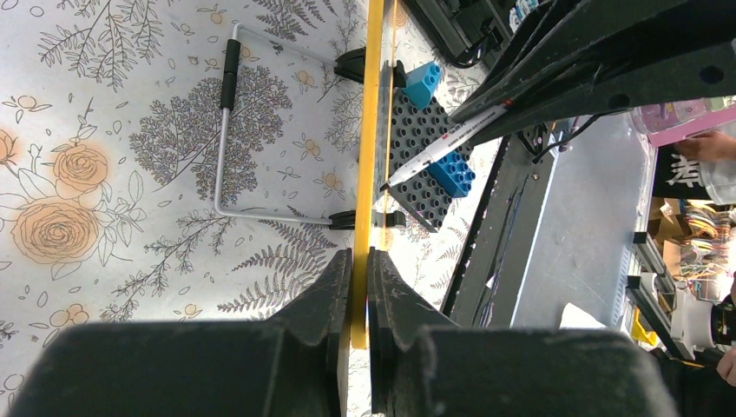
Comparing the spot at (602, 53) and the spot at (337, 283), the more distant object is the spot at (602, 53).
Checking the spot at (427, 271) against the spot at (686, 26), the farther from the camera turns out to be the spot at (427, 271).
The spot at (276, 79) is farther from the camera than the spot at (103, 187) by 7.8 centimeters.
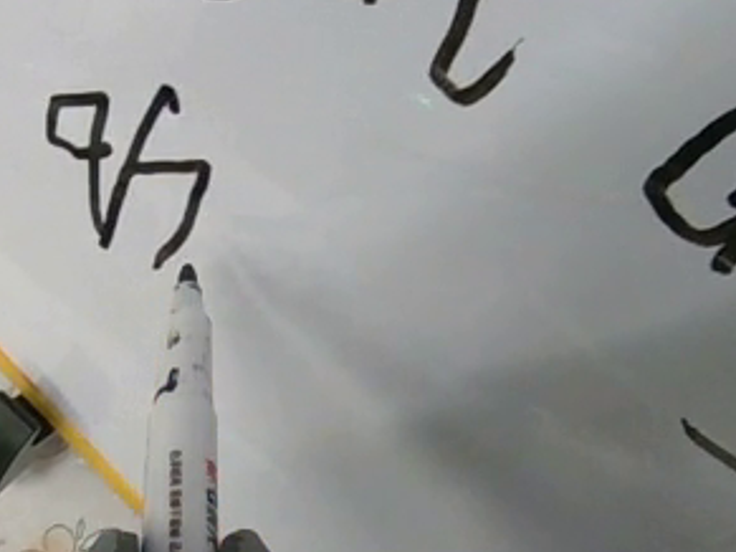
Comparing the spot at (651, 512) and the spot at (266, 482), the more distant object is the spot at (266, 482).
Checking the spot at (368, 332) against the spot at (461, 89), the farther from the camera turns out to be the spot at (368, 332).
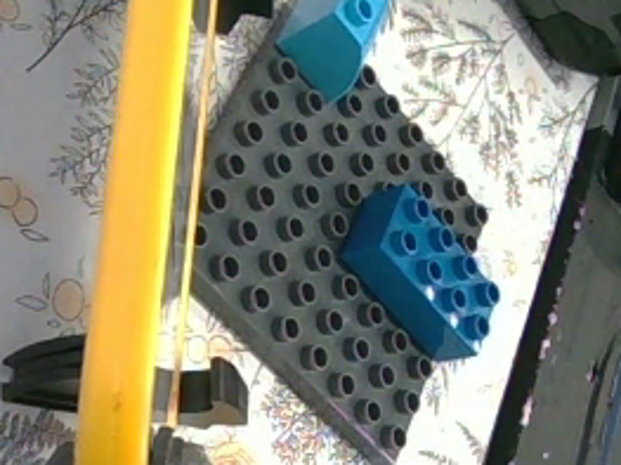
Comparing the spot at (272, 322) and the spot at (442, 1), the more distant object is the spot at (442, 1).
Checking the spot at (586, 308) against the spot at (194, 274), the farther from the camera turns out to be the spot at (586, 308).
